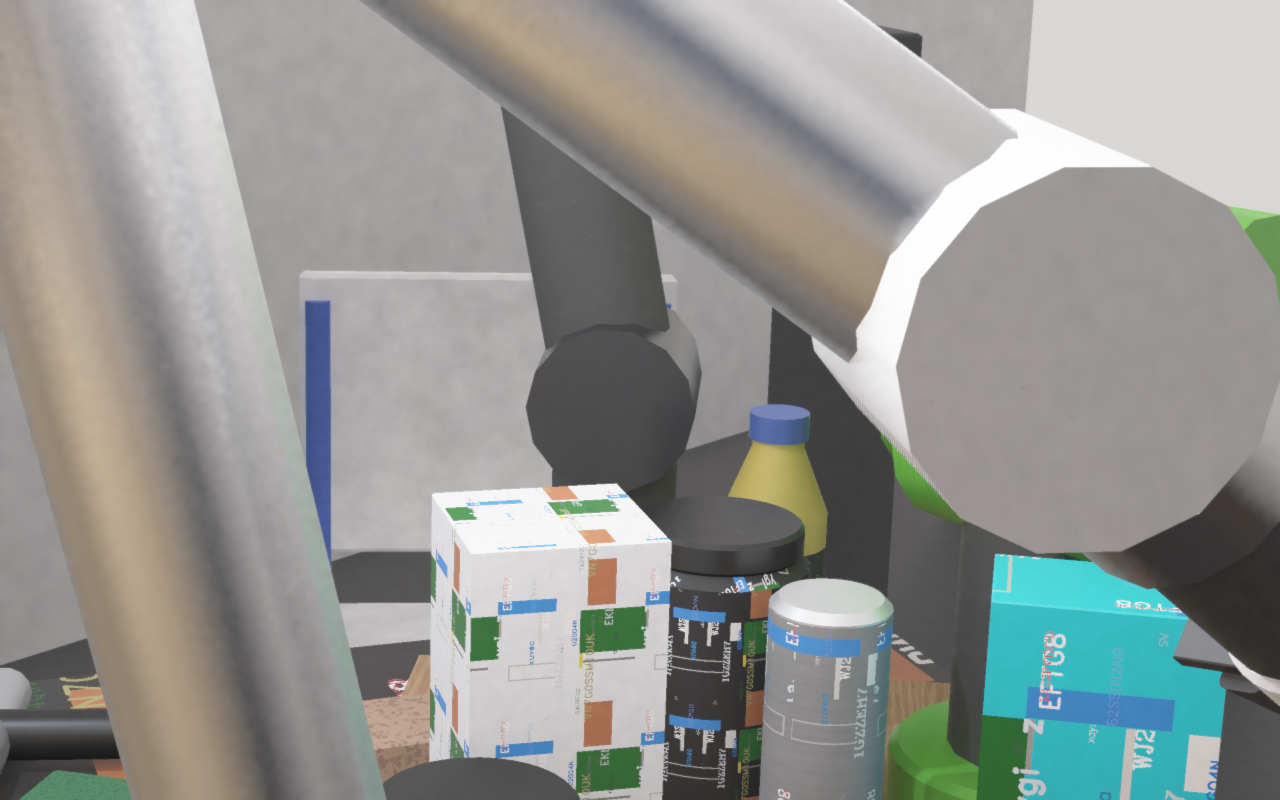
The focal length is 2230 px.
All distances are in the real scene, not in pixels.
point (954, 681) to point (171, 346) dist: 601 mm
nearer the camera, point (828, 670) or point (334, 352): point (828, 670)
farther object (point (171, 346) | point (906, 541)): point (906, 541)
